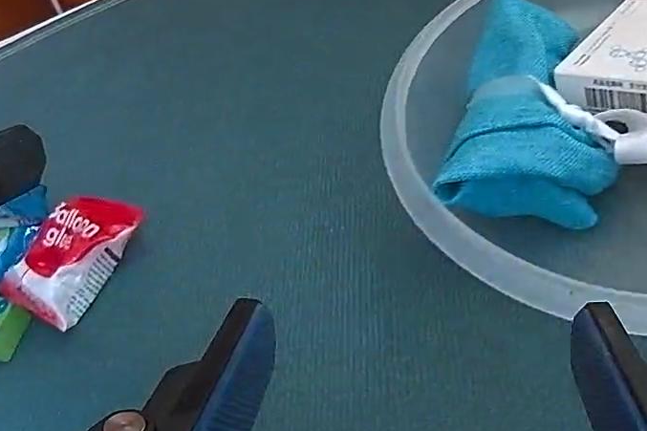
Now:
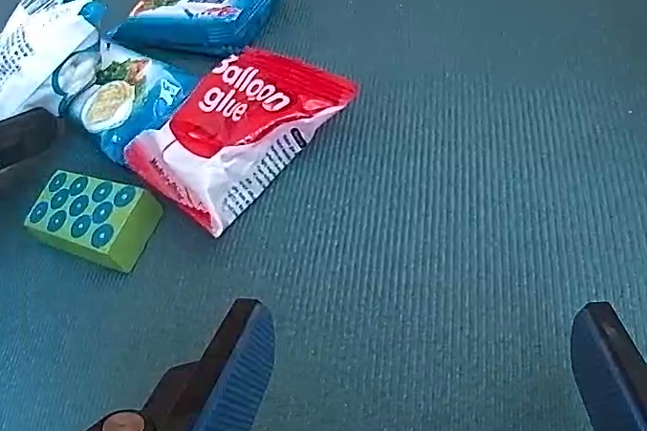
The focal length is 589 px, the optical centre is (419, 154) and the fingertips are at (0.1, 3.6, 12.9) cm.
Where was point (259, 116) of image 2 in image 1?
[79, 243]
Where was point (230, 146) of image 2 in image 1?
[63, 266]
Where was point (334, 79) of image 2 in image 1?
[131, 208]
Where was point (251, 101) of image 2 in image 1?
[74, 233]
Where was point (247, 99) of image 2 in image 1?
[72, 232]
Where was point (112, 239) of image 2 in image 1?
out of view
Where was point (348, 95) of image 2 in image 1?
[138, 219]
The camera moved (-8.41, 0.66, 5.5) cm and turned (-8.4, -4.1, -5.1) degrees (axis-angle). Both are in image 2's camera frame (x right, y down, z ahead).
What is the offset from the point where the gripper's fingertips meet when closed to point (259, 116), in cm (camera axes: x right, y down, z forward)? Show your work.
Same point in image 1: (79, 243)
Lens distortion: too large to triangulate
Depth by eye ≈ 18.7 cm
Right of the camera ≈ -5.2 cm
Down from the camera ≈ -1.3 cm
From the fingertips = (right, down, depth) - fingertips = (-5.2, -1.3, 18.7) - (0.1, 3.6, 12.9) = (-5.3, -4.9, 5.8) cm
Would the fingertips close on that exact spot? no
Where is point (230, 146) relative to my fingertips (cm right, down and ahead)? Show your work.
Same point in image 1: (63, 266)
Lens distortion: too large to triangulate
Depth by eye ≈ 18.1 cm
Right of the camera ≈ -6.0 cm
Down from the camera ≈ -0.3 cm
From the fingertips = (right, down, depth) - fingertips = (-6.0, -0.3, 18.1) - (0.1, 3.6, 12.9) = (-6.1, -3.9, 5.2) cm
Would the fingertips close on that exact spot? no
